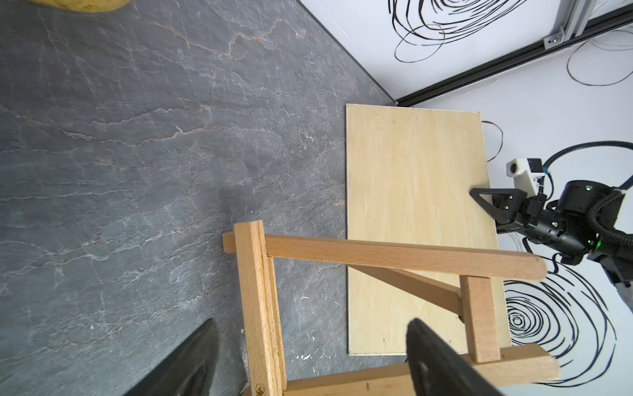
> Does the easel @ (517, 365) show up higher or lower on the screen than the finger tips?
lower
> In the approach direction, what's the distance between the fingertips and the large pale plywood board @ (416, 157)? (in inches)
15.3
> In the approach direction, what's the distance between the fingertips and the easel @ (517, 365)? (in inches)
1.3
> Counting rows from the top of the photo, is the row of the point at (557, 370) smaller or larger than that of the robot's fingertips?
larger
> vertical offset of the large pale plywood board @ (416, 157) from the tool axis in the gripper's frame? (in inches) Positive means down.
1.8
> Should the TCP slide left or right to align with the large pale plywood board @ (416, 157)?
right
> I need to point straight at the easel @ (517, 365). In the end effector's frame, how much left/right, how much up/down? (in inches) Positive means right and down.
(5.9, 3.5)
